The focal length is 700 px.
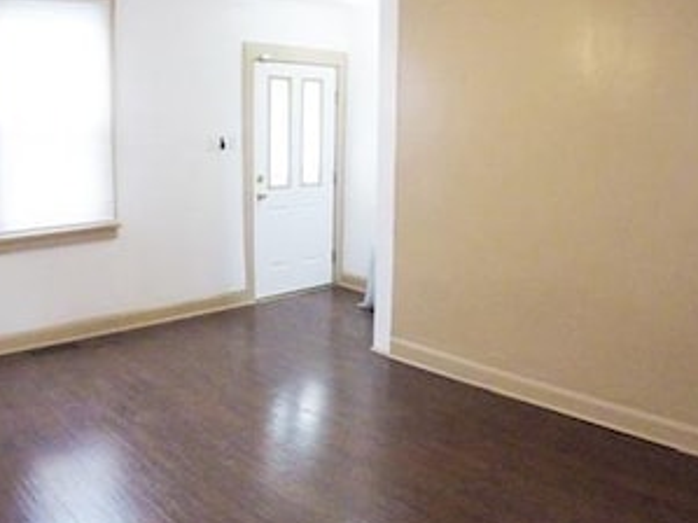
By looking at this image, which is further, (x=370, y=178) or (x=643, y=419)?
(x=370, y=178)

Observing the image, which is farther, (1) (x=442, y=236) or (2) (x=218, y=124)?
(2) (x=218, y=124)

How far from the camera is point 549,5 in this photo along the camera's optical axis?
3.58 meters

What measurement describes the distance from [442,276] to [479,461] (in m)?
1.33

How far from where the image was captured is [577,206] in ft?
11.9

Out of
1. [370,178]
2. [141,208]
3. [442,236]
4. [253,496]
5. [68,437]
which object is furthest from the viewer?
[370,178]

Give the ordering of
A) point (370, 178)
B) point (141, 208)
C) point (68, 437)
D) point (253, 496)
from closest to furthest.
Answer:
point (253, 496) → point (68, 437) → point (141, 208) → point (370, 178)

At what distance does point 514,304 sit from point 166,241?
274 centimetres

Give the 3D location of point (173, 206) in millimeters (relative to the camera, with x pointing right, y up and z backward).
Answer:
(-1337, 422, -5340)

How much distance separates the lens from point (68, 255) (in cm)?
488

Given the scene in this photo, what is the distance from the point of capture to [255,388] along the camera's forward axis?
4.10 meters

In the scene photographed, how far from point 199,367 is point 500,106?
242 cm

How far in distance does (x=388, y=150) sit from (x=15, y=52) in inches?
96.1

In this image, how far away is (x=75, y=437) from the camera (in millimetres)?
3458

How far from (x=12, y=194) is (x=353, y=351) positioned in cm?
247

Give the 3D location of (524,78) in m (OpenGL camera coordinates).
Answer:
(0.94, 0.98, -3.74)

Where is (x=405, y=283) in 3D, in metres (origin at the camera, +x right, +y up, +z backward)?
(0.36, -0.14, -4.53)

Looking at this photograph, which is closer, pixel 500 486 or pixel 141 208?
pixel 500 486

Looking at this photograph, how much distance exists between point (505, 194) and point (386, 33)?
129 cm

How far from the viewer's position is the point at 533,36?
367cm

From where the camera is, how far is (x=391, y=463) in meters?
3.25

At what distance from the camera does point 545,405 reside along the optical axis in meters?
3.88

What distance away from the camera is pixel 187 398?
395 cm
